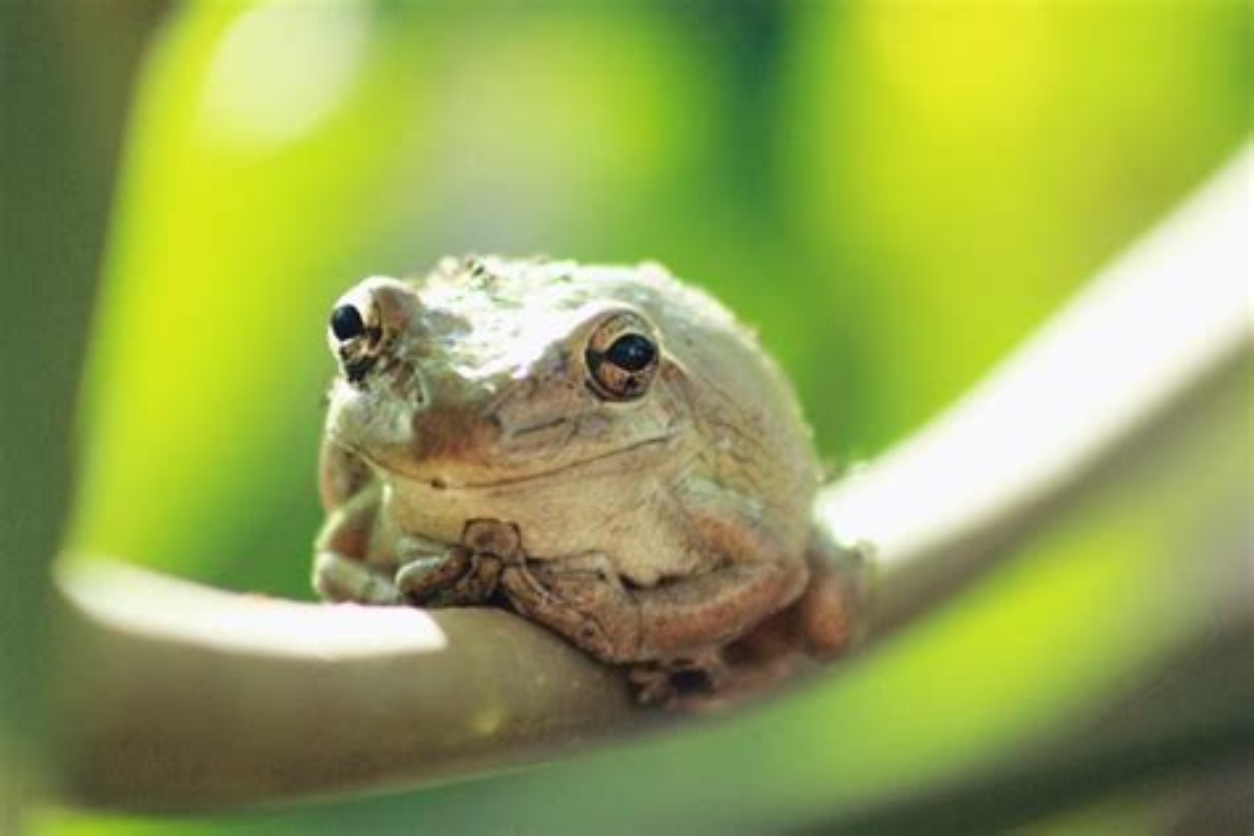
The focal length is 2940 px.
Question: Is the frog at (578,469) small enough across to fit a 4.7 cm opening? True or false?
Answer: True

